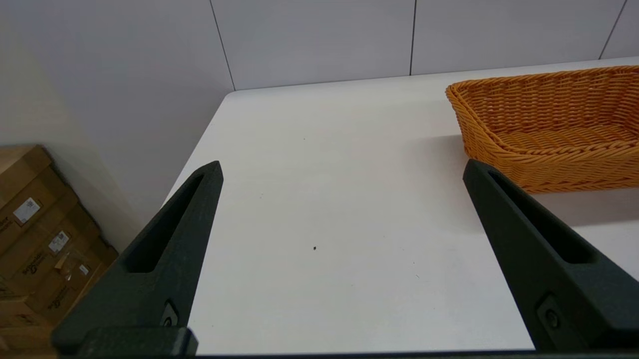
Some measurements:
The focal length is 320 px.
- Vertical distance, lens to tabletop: 29.4 centimetres
